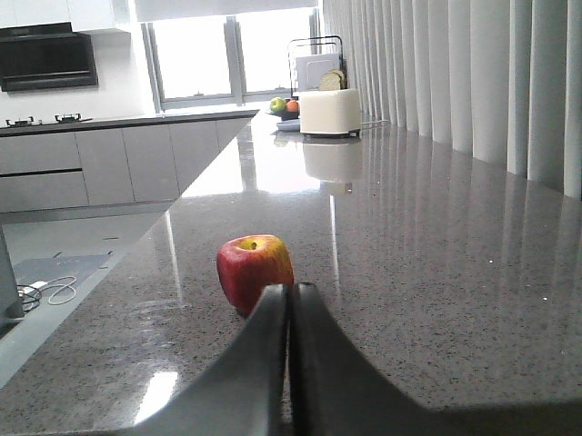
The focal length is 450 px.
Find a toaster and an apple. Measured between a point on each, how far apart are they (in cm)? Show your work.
Toaster: at (329, 113), depth ≈ 163.6 cm
Apple: at (249, 267), depth ≈ 40.0 cm
Gap across the image ≈ 41.9 cm
Depth gap = 163.6 - 40.0 = 123.6 cm
Distance = √(gap across the image² + depth gap²) = √(41.9² + 123.6²) = 130.5 cm
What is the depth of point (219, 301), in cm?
44.4
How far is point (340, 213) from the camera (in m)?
0.69
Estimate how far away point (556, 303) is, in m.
0.40
